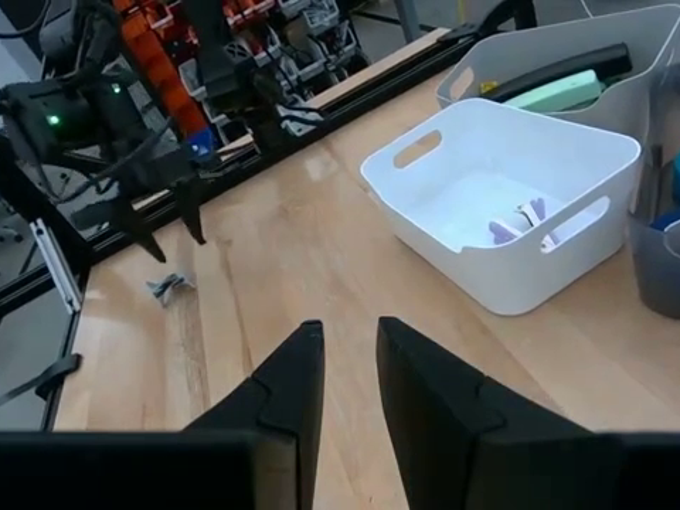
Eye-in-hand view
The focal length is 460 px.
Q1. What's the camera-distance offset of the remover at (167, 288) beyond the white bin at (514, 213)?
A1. 12.9 cm

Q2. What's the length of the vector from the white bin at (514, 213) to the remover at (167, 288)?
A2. 40.6 cm

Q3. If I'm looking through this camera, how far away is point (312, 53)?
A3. 221.2 cm

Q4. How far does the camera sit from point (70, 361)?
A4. 51.9 cm

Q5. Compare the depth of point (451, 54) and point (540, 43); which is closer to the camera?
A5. Point (540, 43)

